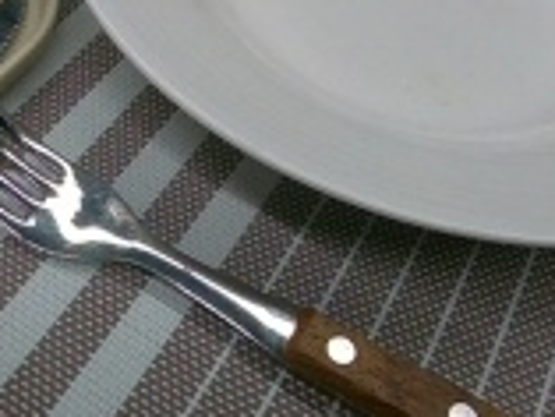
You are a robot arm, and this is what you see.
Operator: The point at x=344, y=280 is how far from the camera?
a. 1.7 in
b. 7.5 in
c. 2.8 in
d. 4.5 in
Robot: b
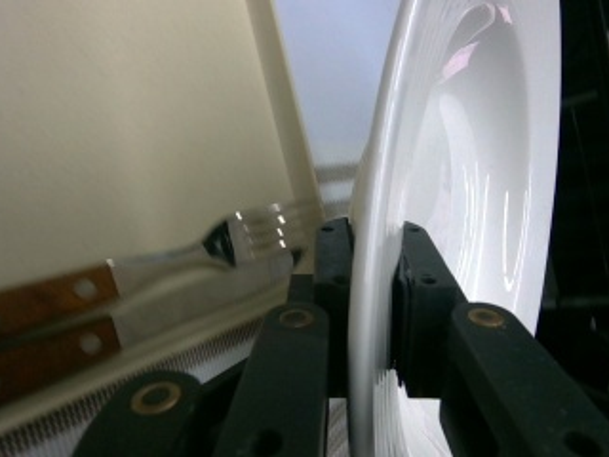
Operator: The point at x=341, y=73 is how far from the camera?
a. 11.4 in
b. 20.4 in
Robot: a
